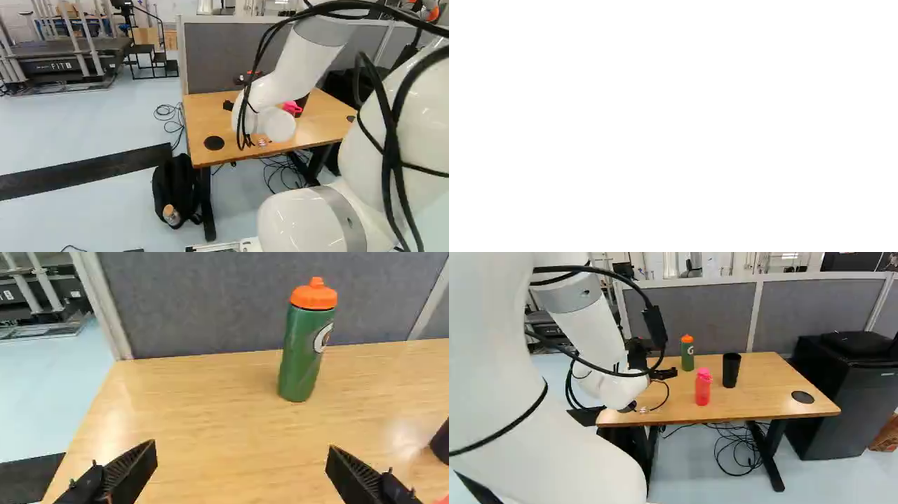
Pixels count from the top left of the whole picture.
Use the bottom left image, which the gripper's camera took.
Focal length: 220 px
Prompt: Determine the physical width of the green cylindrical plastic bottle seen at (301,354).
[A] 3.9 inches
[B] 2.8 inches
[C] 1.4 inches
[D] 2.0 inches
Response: B

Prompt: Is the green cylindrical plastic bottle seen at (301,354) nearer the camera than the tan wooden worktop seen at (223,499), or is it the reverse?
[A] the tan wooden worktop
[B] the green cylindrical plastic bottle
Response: A

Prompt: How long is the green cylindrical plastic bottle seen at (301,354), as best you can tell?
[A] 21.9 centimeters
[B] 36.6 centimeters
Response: A

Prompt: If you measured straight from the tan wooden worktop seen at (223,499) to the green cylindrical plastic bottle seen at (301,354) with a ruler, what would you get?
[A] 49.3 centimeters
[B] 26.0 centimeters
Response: B

